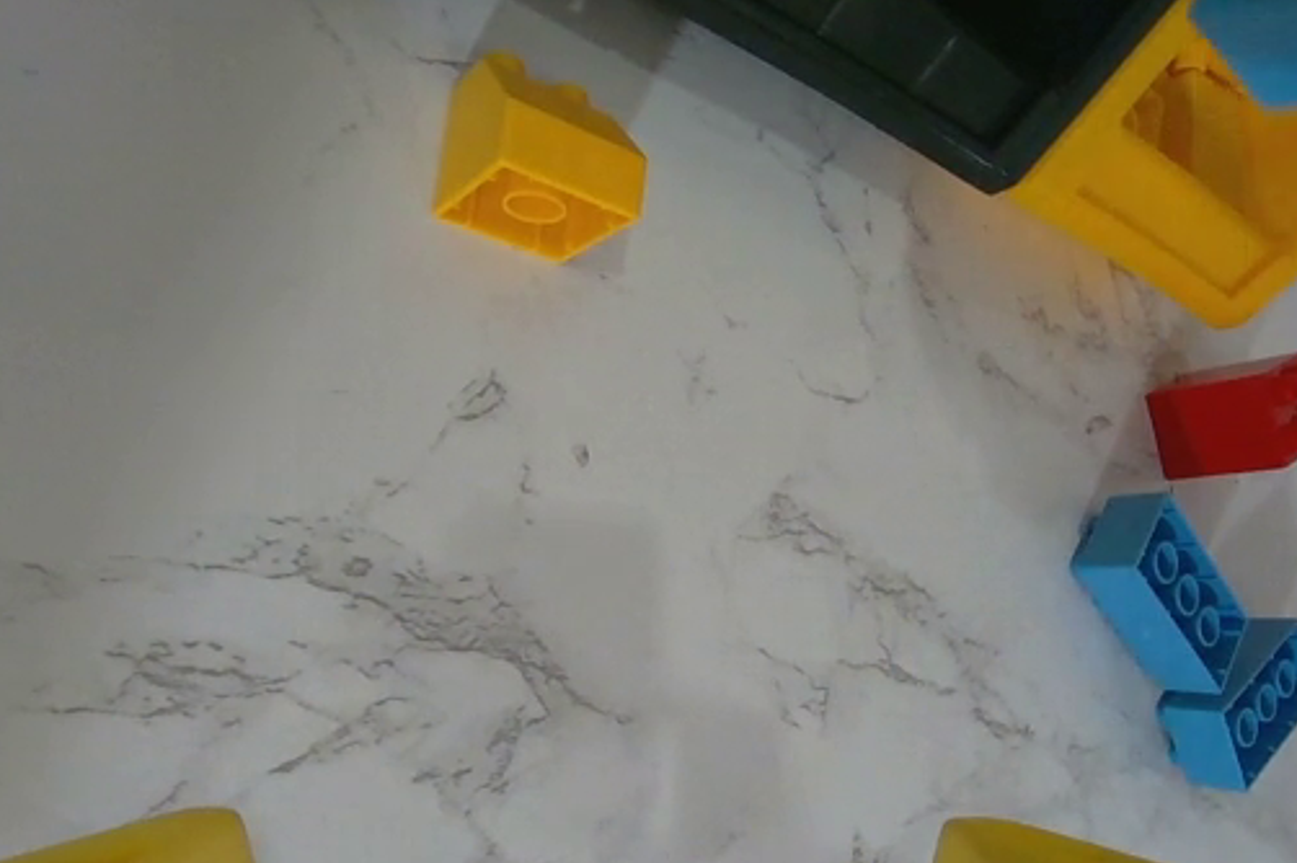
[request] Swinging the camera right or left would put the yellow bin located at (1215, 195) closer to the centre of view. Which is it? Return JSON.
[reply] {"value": "right"}
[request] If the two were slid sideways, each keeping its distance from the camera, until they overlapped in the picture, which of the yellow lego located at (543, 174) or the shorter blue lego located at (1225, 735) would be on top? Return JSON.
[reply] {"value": "the yellow lego"}
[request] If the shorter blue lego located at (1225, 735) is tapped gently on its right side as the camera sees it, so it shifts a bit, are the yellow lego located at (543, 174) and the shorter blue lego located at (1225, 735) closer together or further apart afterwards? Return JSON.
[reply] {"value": "closer together"}
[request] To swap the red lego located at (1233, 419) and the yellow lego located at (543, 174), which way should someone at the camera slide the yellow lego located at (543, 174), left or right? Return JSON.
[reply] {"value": "right"}
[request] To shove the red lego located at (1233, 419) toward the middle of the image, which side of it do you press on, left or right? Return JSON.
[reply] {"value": "right"}
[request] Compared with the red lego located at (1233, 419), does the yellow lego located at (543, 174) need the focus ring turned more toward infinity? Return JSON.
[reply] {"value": "no"}
